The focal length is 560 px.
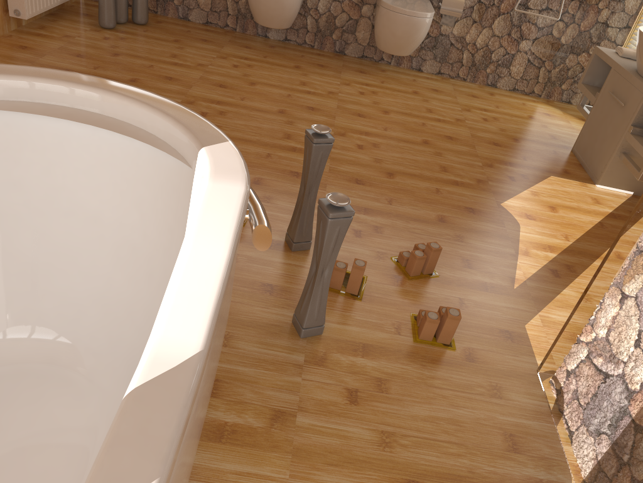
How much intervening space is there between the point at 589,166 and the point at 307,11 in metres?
2.23

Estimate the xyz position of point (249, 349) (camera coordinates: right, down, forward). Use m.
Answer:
(-0.21, 0.32, 1.63)

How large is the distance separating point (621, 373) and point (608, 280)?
0.26 meters

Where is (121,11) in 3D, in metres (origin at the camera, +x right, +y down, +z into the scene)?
(-1.35, -1.56, 3.77)

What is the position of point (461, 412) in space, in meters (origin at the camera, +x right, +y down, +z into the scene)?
(0.40, 0.49, 1.59)

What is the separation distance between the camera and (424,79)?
4.14 meters

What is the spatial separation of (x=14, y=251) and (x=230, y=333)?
2.03 feet

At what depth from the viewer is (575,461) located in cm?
148

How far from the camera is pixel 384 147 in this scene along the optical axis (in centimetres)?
299

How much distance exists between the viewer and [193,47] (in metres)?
3.72

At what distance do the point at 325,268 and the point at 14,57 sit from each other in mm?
2452

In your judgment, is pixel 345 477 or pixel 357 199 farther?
pixel 357 199

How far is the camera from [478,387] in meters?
1.69

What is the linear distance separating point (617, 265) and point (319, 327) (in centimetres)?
85

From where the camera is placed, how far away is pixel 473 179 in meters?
2.88

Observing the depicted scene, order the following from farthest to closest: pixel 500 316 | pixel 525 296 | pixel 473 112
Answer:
1. pixel 473 112
2. pixel 525 296
3. pixel 500 316

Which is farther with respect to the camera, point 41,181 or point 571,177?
point 571,177

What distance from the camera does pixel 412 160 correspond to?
9.62ft

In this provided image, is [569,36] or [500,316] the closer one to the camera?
[500,316]

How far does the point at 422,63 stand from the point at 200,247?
3.70 meters

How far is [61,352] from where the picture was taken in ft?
4.64

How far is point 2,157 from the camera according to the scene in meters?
1.28

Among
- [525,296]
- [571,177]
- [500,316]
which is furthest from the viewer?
[571,177]
